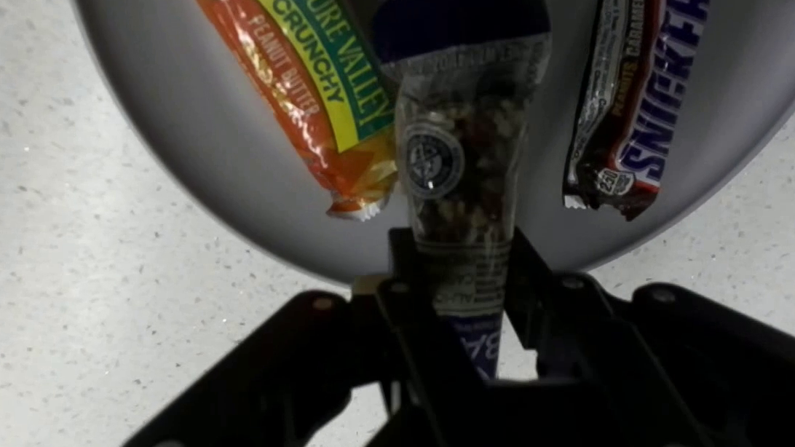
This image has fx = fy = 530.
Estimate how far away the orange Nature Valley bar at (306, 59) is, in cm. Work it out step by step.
Actual size ≈ 3.7 cm
Opposite edges: (258, 90), (357, 29)
Apparent size = sqrt((357 - 258)^2 + (90 - 29)^2) = 116 px
Distance from the camera = focal length * actual size / apparent size = 530 * 3.7 / 116 = 16.9 cm
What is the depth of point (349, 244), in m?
0.218
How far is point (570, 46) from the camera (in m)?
0.197
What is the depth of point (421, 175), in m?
0.140
